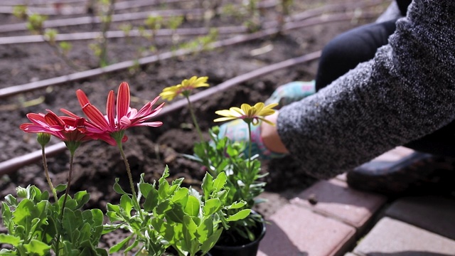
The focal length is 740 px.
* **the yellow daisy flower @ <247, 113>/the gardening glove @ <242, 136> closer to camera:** the yellow daisy flower
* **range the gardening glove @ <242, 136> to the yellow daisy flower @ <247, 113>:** 294 mm
